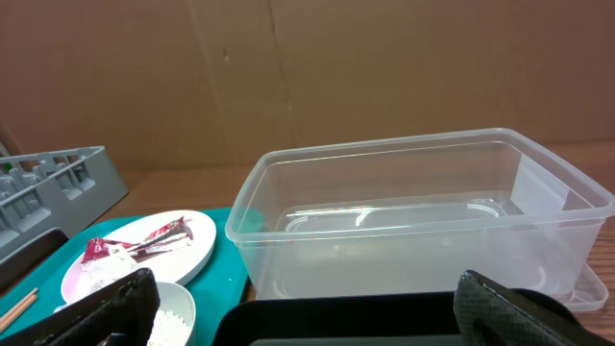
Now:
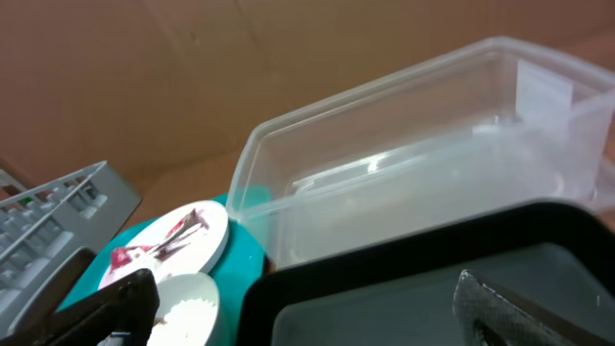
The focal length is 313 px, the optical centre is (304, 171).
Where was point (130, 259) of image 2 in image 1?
[106, 253]
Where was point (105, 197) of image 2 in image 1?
[93, 182]
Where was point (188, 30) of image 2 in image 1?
[221, 45]
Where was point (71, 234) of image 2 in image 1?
[49, 213]
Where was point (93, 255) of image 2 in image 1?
[65, 238]
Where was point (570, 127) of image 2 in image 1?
[562, 229]
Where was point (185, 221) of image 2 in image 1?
[171, 227]
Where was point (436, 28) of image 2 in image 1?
[450, 102]
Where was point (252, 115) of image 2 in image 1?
[259, 138]
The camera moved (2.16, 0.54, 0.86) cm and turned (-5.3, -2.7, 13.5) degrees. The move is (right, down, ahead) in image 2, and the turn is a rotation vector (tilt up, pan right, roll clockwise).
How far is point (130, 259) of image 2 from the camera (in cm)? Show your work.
Same point in image 1: (106, 253)
Lens distortion: small
Without the rotation = (106, 253) rotated by (5.3, 2.7, -13.5) degrees = (150, 261)
Shift in x = 150 - 130 = 20 px
Pixels from centre = 150 - 304 = -154 px
Depth = (focal length * move right - pixels from centre * move ahead) / shift = (313 * 2.16 - (-154) * 0.86) / 20 = (676.08 - (-132.44)) / 20 = 808.52 / 20 = 40.4 cm
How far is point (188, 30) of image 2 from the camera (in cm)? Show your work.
Same point in image 1: (221, 45)
Lens distortion: small
Without the rotation = (221, 45) rotated by (5.3, 2.7, -13.5) degrees = (202, 34)
Shift in x = 202 - 188 = 14 px
Pixels from centre = 202 - 304 = -102 px
Depth = (focal length * move right - pixels from centre * move ahead) / shift = (313 * 2.16 - (-102) * 0.86) / 14 = (676.08 - (-87.72)) / 14 = 763.8 / 14 = 54.6 cm
